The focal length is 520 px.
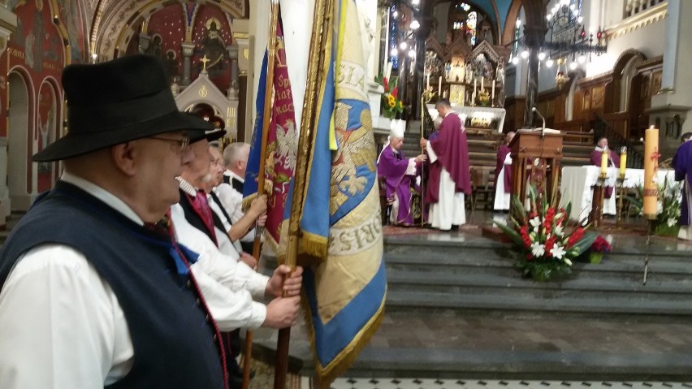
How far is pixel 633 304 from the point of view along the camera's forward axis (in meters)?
5.03

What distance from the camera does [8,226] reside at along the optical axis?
8617mm

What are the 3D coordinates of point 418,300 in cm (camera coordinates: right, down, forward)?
(68, 99, 488)

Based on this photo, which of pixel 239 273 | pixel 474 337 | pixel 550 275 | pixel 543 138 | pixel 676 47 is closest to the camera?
pixel 239 273

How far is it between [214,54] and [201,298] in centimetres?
1796

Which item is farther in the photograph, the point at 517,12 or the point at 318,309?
the point at 517,12

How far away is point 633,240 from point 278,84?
19.5 ft

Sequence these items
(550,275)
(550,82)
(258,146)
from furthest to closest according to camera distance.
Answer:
(550,82) > (550,275) > (258,146)

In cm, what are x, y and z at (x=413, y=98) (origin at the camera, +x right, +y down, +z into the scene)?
(232, -332, 1798)

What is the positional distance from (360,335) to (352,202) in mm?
570

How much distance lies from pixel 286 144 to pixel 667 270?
484 centimetres

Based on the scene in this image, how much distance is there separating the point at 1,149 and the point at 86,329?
940 cm

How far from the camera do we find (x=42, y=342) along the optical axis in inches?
35.4

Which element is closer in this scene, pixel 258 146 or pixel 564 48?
pixel 258 146

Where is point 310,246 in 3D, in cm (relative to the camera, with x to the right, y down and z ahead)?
(-14, 20, 205)

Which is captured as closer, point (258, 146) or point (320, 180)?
point (320, 180)

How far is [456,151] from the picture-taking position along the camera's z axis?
6883 millimetres

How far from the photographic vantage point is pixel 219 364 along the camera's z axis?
1303 millimetres

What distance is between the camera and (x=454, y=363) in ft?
12.0

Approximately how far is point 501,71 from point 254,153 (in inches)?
776

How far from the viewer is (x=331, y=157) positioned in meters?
2.13

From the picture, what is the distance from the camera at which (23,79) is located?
10.4m

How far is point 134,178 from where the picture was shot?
1134 millimetres
